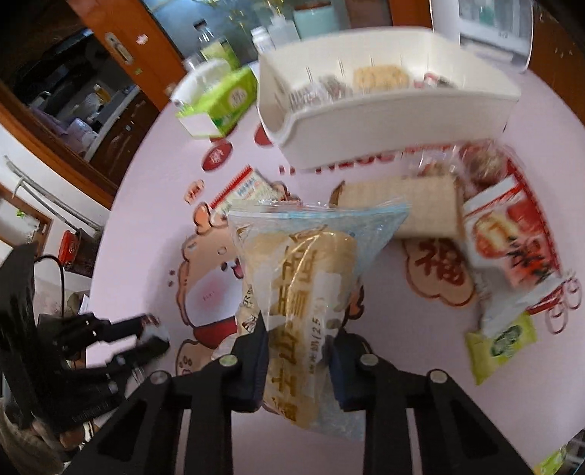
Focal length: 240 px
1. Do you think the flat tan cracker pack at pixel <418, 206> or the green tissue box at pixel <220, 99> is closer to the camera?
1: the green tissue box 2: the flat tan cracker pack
2
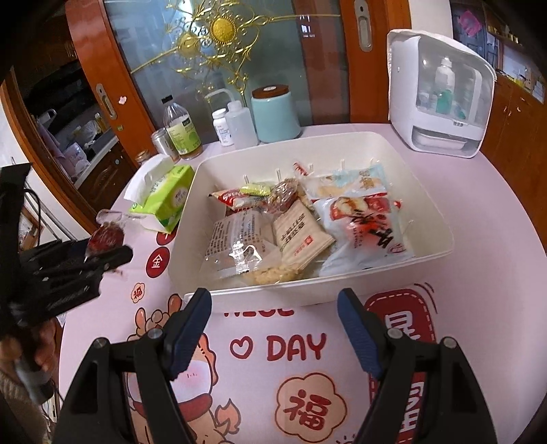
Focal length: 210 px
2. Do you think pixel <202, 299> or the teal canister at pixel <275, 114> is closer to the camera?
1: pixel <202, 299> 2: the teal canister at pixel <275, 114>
1
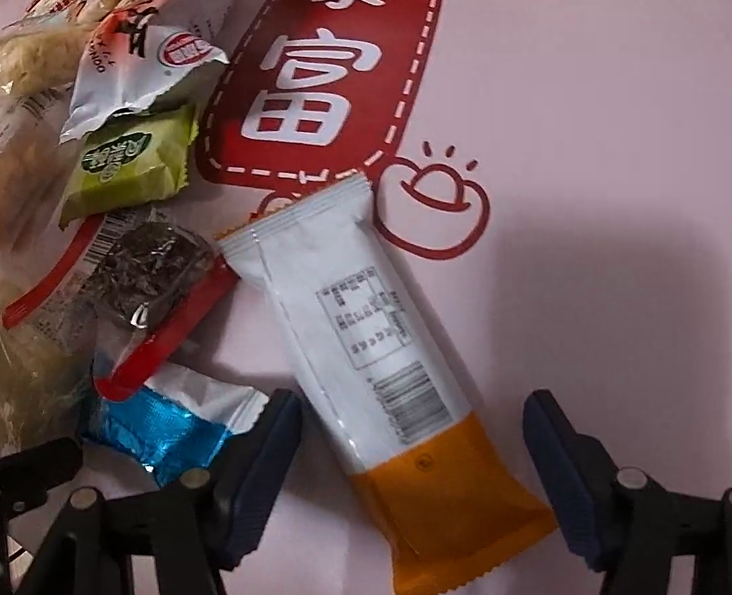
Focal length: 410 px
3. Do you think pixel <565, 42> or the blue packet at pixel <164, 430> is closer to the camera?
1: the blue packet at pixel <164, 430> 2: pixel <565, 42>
1
